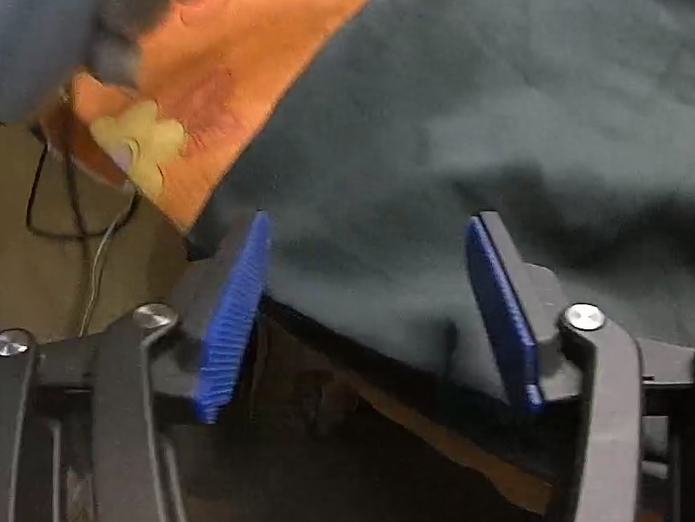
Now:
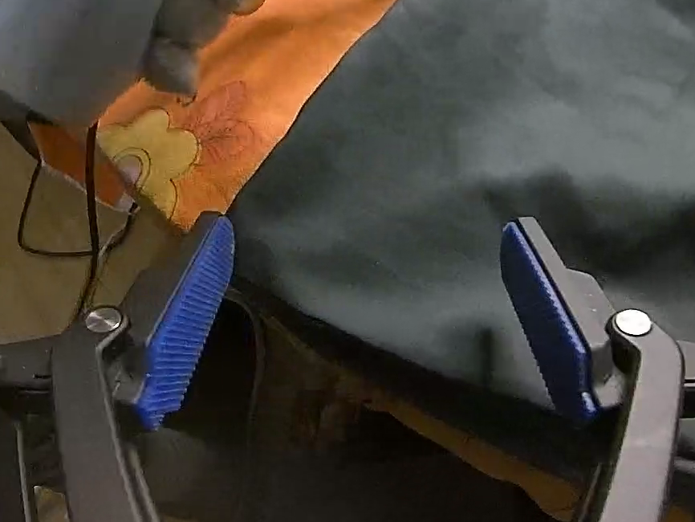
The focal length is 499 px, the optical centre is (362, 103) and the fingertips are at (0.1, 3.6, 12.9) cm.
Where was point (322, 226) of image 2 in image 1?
[294, 215]
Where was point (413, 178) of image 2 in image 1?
[387, 168]
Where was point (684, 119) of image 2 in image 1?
[667, 110]
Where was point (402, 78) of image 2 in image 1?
[379, 67]
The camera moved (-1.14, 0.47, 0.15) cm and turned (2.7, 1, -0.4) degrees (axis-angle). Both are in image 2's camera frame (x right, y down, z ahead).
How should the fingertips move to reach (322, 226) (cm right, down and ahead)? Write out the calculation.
Same point in image 1: (294, 215)
Lens distortion: small
With the camera's turn undone = (294, 215) rotated by (-2.7, -1, 0.4) degrees = (283, 240)
Parallax in x = 283 - 322 = -39 px
Pixels from centre = 283 - 362 = -79 px
Depth = (focal length * move right - pixels from centre * move ahead) / parallax = (499 * (-1.14) - (-79) * 0.15) / (-39) = (-568.86 - (-11.85)) / (-39) = -557.01 / (-39) = 14.3 cm
Right of the camera = (x - centre x) * depth / focal length = (322 - 362) * 14.3 / 499 = -1.1 cm
Down from the camera = (y - centre y) * depth / focal length = (226 - 103) * 14.3 / 499 = 3.5 cm
Offset = (right, down, depth) - fingertips = (-1.1, 3.5, 14.3) - (0.1, 3.6, 12.9) = (-1.2, -0.1, 1.4) cm
Between the fingers? maybe
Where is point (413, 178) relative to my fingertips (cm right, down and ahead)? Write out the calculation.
Same point in image 1: (387, 168)
Lens distortion: small
With the camera's turn undone = (387, 168) rotated by (-2.7, -1, 0.4) degrees = (378, 192)
Parallax in x = 378 - 413 = -35 px
Pixels from centre = 378 - 362 = 16 px
Depth = (focal length * move right - pixels from centre * move ahead) / parallax = (499 * (-1.14) - 16 * 0.15) / (-35) = (-568.86 - 2.4) / (-35) = -571.26 / (-35) = 16.3 cm
Right of the camera = (x - centre x) * depth / focal length = (413 - 362) * 16.3 / 499 = 1.7 cm
Down from the camera = (y - centre y) * depth / focal length = (178 - 103) * 16.3 / 499 = 2.4 cm
Offset = (right, down, depth) - fingertips = (1.7, 2.4, 16.3) - (0.1, 3.6, 12.9) = (1.6, -1.2, 3.4) cm
Between the fingers? no
